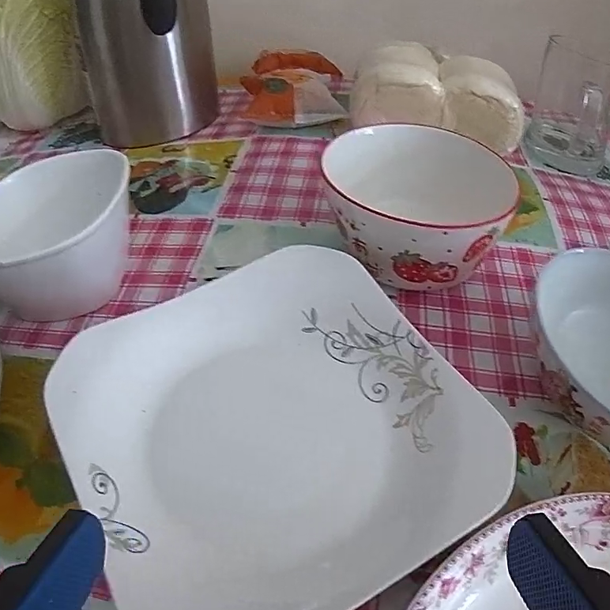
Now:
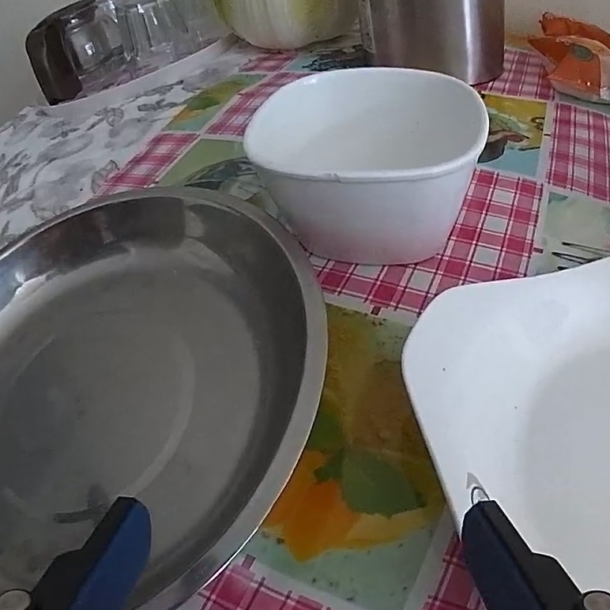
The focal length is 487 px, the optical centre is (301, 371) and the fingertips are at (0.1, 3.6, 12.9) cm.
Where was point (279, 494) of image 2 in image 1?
out of view
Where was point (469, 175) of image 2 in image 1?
[131, 231]
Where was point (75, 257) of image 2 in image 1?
out of view
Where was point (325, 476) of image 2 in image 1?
[22, 484]
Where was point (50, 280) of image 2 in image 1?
out of view
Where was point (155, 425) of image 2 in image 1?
out of view
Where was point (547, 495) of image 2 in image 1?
[176, 475]
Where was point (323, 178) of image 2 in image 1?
out of view
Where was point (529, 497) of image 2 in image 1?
[156, 479]
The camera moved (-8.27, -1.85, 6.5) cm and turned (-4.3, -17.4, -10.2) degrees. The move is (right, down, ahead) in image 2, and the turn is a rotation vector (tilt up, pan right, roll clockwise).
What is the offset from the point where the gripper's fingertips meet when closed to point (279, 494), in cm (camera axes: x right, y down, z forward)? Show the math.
Same point in image 1: out of view, so can't triangulate
Depth by eye ≈ 13.7 cm
Right of the camera = (x - centre x) × depth / focal length = (279 - 301) × 13.7 / 487 = -0.6 cm
Down from the camera = (y - centre y) × depth / focal length = (494 - 371) × 13.7 / 487 = 3.5 cm
Offset = (right, down, depth) - fingertips = (-0.6, 3.5, 13.7) - (0.1, 3.6, 12.9) = (-0.7, -0.1, 0.8) cm
Between the fingers? maybe
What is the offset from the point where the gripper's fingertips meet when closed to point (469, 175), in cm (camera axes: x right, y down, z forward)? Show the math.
Same point in image 1: (131, 231)
Lens distortion: too large to triangulate
Depth by eye ≈ 18.1 cm
Right of the camera ≈ 6.9 cm
Down from the camera ≈ -8.1 cm
Offset = (right, down, depth) - fingertips = (6.9, -8.1, 18.1) - (0.1, 3.6, 12.9) = (6.8, -11.7, 5.2) cm
Between the fingers? no
